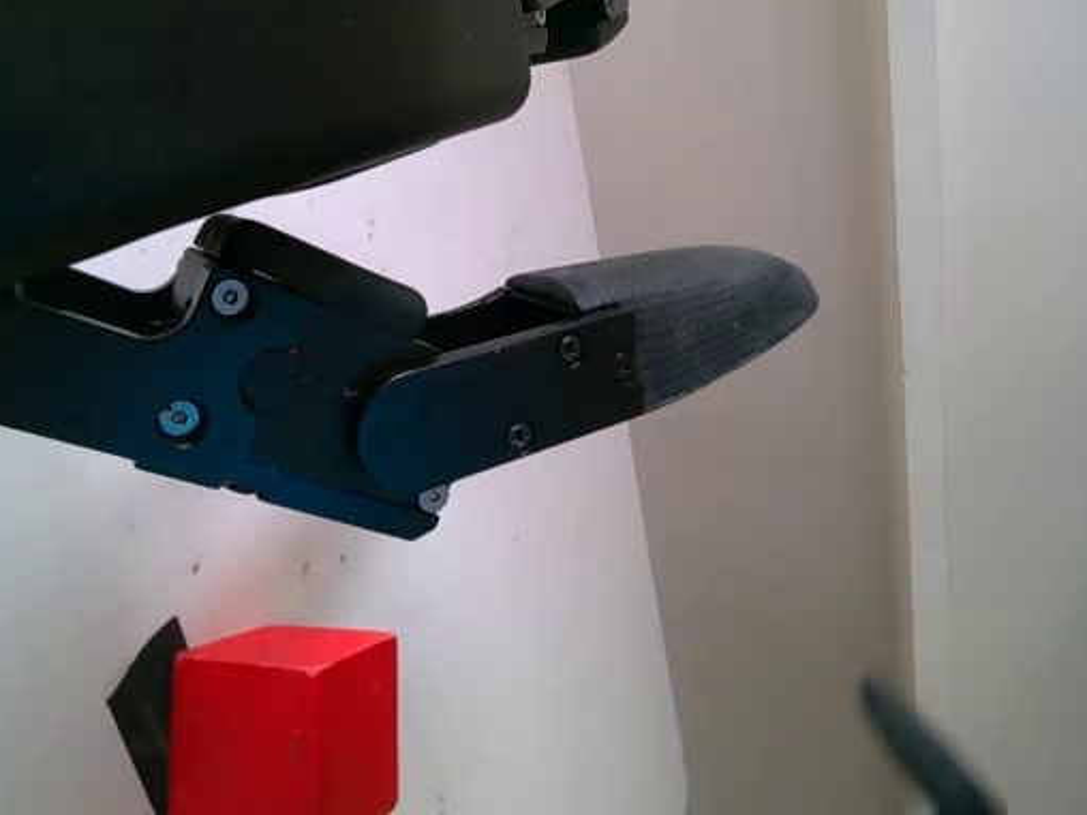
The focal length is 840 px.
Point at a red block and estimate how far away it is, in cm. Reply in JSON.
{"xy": [285, 709], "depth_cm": 16.1}
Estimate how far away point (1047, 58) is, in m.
0.356
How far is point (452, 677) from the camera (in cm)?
26.4
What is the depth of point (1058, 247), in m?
0.374
